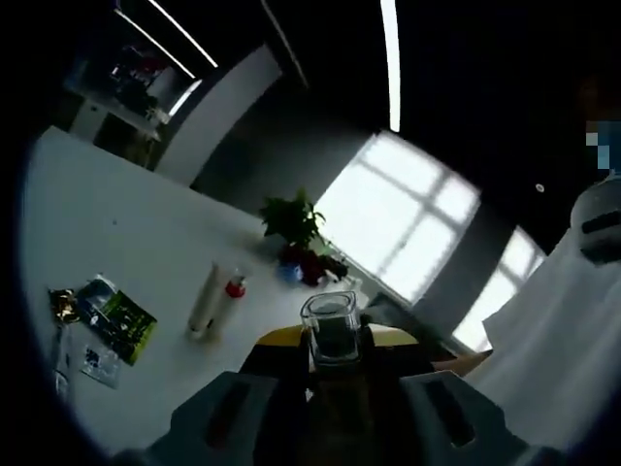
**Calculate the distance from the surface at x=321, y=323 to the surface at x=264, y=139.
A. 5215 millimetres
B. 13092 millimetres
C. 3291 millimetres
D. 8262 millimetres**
C

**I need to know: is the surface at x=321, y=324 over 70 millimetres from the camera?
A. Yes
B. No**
A

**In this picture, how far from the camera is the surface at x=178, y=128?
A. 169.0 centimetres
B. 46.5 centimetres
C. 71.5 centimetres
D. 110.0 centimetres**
A

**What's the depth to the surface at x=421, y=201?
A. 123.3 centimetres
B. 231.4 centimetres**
B

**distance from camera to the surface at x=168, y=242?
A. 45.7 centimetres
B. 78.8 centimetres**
A

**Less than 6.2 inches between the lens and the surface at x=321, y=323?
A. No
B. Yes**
B

